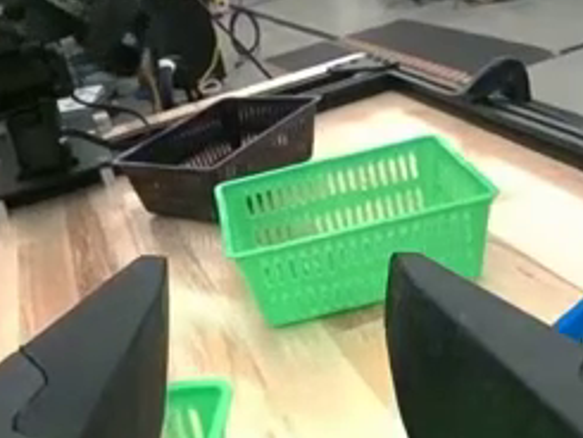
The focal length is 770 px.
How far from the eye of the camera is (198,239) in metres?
0.571

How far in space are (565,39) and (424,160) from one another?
2.951 metres

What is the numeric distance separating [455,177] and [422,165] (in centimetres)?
3.9

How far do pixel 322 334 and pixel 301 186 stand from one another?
128mm

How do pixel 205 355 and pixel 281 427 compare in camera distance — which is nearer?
pixel 281 427

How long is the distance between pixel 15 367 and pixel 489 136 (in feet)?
2.007

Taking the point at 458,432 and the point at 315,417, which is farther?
the point at 315,417

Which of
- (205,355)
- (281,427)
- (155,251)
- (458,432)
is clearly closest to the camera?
(458,432)

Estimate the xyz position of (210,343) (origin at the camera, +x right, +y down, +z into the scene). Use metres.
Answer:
(-0.045, 0.068, 0.425)

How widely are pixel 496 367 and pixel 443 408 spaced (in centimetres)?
1.4

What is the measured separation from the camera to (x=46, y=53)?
71.0 cm

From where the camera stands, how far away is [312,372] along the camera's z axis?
387mm

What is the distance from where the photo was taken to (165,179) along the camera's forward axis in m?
0.623

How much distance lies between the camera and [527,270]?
1.498 feet

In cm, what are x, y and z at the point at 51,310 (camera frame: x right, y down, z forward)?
(-17.1, 6.5, 53.6)

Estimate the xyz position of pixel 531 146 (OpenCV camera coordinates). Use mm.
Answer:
(183, -57, 616)

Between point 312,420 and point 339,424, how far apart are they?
1.3cm

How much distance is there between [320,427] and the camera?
13.84 inches

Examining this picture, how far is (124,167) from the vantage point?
2.141ft

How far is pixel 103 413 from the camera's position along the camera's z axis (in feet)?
0.212

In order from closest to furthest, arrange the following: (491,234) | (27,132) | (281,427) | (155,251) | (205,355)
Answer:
(281,427)
(205,355)
(491,234)
(155,251)
(27,132)

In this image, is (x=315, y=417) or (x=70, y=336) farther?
(x=315, y=417)

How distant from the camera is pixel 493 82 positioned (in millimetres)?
713
